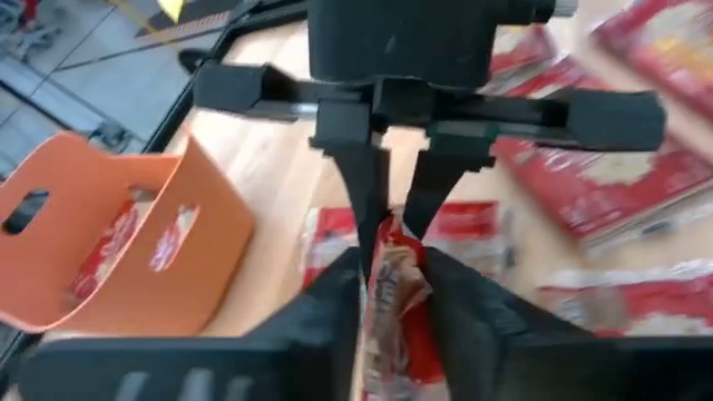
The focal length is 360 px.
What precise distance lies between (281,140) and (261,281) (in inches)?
7.14

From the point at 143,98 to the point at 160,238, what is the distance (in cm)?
306.0

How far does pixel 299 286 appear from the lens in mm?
317

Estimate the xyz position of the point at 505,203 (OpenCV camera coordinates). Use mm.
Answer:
(114, -1, 282)

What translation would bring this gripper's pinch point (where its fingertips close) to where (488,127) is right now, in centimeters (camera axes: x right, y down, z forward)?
(4.0, -4.9, 3.0)

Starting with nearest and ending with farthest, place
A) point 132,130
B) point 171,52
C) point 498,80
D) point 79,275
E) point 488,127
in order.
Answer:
point 488,127, point 498,80, point 79,275, point 132,130, point 171,52

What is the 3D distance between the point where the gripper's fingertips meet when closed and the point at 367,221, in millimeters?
47

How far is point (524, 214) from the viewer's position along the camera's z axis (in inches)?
10.68

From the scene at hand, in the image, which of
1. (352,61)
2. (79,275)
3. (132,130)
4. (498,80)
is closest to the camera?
(352,61)

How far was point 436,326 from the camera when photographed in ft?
0.302

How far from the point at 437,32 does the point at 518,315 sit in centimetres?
7.2

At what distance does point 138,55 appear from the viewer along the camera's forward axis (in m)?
3.345

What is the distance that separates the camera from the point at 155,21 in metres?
3.642

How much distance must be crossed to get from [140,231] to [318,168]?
0.185 m

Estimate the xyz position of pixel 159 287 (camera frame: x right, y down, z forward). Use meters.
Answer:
(-0.150, 0.063, 0.269)

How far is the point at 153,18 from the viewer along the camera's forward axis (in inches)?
145.92

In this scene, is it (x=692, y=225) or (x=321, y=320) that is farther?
(x=692, y=225)

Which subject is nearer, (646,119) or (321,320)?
(321,320)

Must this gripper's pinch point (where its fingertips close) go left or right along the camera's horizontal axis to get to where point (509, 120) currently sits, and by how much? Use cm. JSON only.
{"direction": "right", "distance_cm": 4.8}

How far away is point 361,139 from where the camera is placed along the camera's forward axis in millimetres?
141

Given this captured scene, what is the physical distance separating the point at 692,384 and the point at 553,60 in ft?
1.180

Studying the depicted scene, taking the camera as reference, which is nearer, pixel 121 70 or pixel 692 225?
pixel 692 225

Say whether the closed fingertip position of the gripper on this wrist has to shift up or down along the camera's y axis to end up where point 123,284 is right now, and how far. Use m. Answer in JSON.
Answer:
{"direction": "down", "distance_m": 0.035}

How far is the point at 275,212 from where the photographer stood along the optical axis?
378 mm

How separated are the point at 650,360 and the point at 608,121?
0.110 metres

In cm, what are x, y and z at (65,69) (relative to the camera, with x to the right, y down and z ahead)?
(-316.1, -144.4, 383.4)

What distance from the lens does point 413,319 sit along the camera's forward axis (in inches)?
3.89
